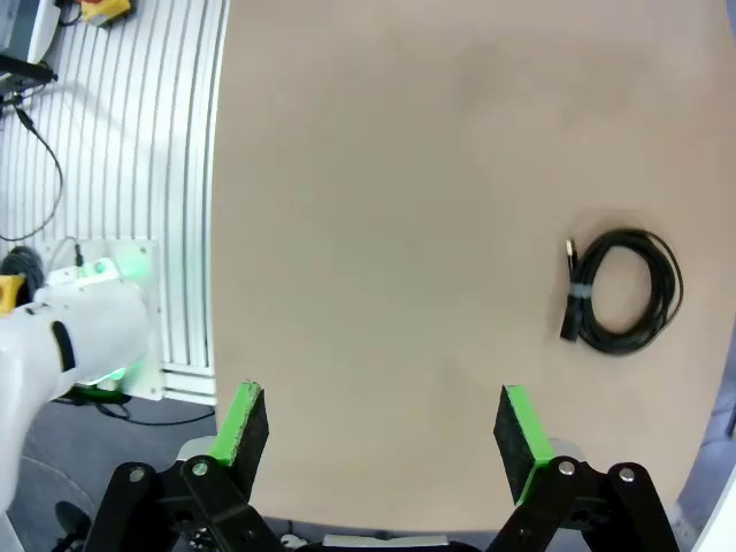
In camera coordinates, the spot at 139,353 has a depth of 543 millimeters.
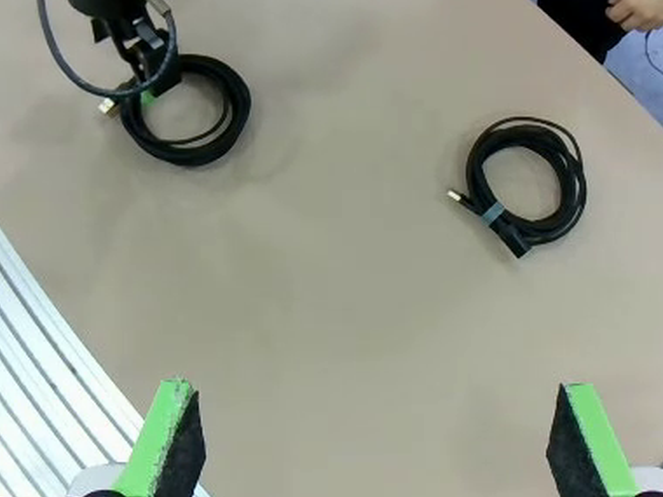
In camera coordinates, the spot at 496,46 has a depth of 647 millimeters.
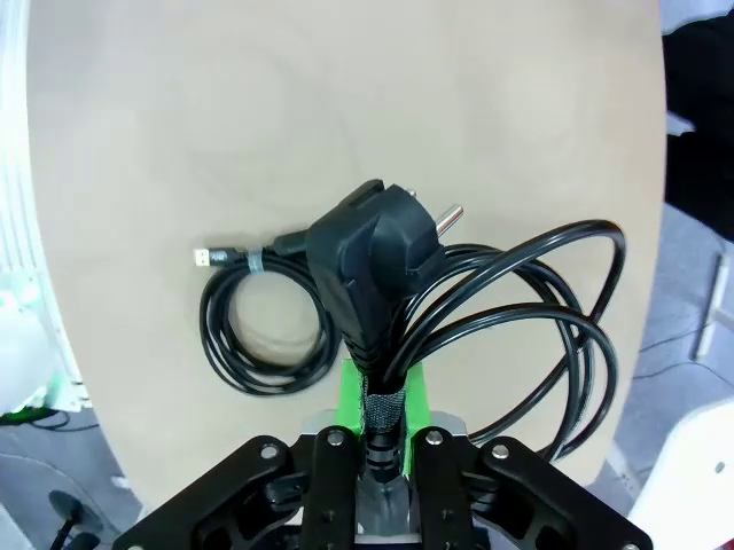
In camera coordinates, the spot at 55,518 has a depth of 1694 millimeters.
